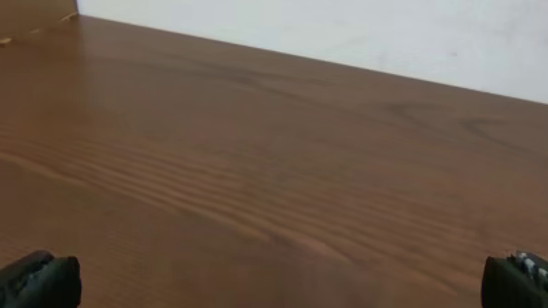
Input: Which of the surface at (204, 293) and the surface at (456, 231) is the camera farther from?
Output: surface at (456, 231)
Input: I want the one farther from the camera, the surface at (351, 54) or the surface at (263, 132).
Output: surface at (351, 54)
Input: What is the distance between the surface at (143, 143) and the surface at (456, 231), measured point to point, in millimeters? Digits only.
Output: 293
